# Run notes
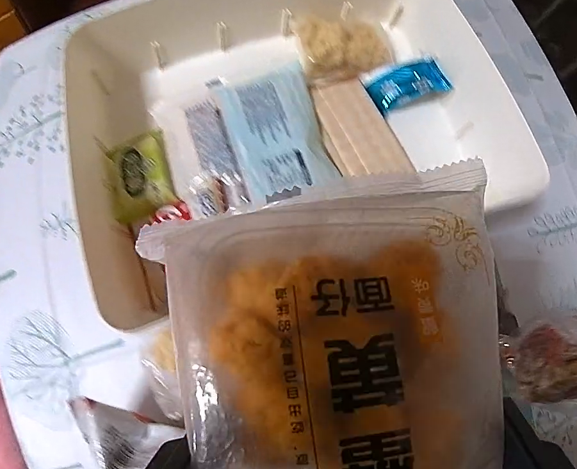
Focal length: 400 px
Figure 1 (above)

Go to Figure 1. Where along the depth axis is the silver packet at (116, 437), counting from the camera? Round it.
0.21 m
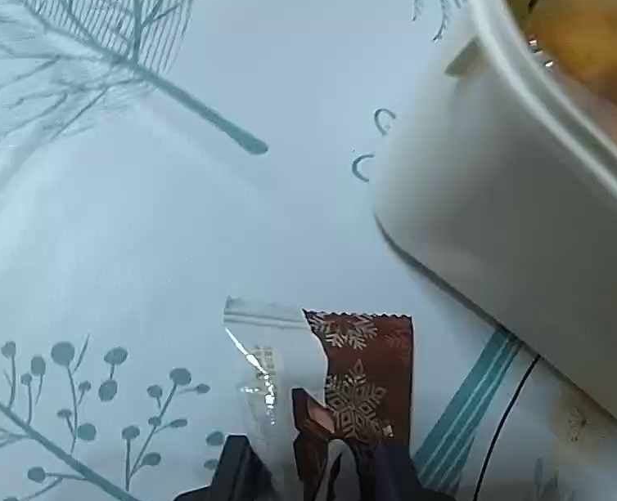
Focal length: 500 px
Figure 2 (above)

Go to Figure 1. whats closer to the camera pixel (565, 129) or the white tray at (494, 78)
The white tray at (494, 78)
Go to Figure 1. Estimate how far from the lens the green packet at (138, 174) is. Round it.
0.29 m
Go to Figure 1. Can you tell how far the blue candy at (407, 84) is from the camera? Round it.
0.32 m
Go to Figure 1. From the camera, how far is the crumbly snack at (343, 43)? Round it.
0.33 m
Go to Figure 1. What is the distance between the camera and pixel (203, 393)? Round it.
0.09 m
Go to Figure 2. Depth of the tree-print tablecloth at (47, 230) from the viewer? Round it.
0.13 m
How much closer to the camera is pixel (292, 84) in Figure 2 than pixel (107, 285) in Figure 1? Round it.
0.06 m
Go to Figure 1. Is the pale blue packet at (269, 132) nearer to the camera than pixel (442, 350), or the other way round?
Pixel (442, 350)
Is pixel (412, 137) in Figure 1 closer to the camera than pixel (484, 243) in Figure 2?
No
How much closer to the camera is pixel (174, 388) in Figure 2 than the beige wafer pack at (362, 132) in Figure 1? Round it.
0.19 m
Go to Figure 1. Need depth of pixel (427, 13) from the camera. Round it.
0.32 m
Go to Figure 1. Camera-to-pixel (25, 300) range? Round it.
0.28 m
